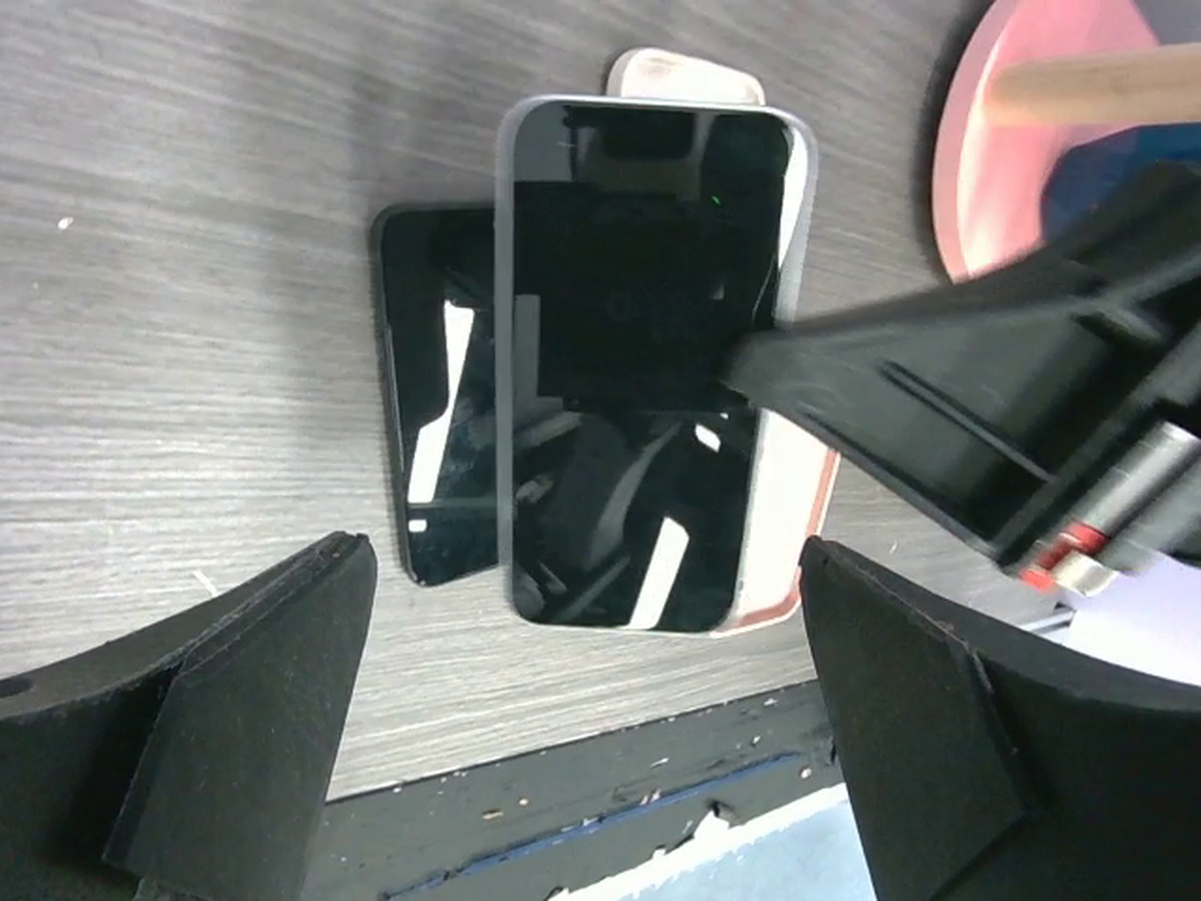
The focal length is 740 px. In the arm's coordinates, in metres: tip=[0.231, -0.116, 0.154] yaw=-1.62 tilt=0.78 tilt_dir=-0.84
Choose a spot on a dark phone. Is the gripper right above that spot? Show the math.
Dark phone: pixel (432, 252)
Spot straight below the gripper: (357, 389)
Offset right in the image ≈ 0.028 m
Offset up in the image ≈ 0.045 m
Image right, in the arm's axes = (cos(yaw), sin(yaw)) = (cos(-1.62), sin(-1.62)) = (-0.049, -0.999)
Image up, in the arm's axes = (-sin(yaw), cos(yaw)) = (0.999, -0.049)
Move = offset right * image right + offset up * image up = 0.028 * (-0.049, -0.999) + 0.045 * (0.999, -0.049) = (0.044, -0.030) m
Target = tip + move = (0.231, -0.116) + (0.044, -0.030) = (0.275, -0.146) m
Distance to move = sqrt(0.044^2 + (-0.030)^2) = 0.053 m
Lined up (within 0.02 m)? 0.053 >= 0.02, so no
